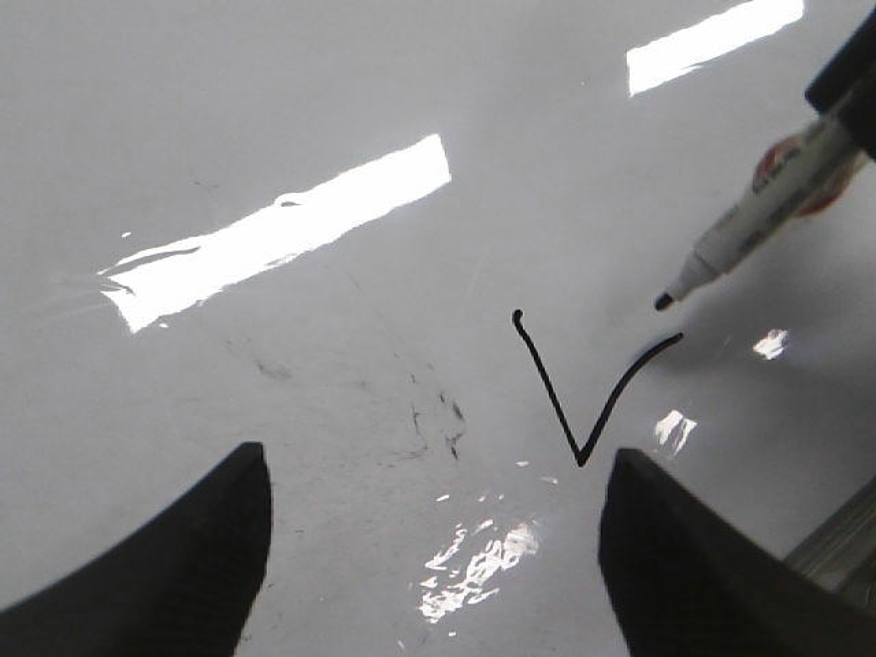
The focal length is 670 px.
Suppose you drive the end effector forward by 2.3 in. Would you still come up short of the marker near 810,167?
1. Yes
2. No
1.
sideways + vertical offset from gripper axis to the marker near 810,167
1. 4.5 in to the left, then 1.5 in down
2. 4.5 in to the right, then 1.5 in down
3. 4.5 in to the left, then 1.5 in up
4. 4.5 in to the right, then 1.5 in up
4.
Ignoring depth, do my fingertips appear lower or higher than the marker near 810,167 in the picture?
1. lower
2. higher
1.
